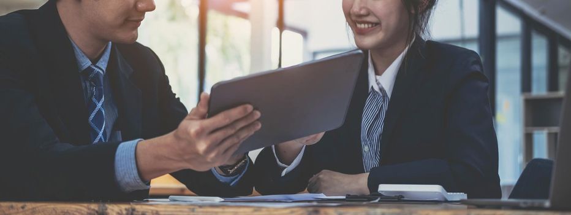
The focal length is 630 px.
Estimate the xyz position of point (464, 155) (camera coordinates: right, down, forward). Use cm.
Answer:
(44, 12, 156)

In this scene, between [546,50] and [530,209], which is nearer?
[530,209]

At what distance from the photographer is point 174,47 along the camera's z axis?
667cm

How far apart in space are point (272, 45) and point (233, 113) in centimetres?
475

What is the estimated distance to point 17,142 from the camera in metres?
1.13

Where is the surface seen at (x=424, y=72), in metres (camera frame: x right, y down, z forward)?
(0.38, -0.10, 1.74)

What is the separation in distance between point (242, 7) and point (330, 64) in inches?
239

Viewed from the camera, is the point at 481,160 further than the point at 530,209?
Yes

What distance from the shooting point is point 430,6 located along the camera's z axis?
1.83 meters

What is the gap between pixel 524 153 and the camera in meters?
7.46

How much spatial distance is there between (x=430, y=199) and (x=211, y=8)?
5809 millimetres

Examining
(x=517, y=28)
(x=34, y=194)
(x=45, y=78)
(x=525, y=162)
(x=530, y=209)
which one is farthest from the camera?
(x=517, y=28)

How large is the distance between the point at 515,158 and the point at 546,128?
257cm

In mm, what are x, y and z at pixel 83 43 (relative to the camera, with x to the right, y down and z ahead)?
(-473, -150, 1470)

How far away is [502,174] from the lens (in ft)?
30.5

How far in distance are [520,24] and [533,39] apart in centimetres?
80

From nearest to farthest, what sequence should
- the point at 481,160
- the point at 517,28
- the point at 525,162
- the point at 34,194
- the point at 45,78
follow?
1. the point at 34,194
2. the point at 45,78
3. the point at 481,160
4. the point at 525,162
5. the point at 517,28

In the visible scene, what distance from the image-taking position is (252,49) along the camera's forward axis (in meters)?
5.55

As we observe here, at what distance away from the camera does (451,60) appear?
1.72 meters

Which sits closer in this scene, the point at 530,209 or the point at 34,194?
the point at 530,209

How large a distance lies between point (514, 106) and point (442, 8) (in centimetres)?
857

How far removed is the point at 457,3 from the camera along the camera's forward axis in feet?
28.3

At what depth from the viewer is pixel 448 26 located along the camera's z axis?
8.63 metres
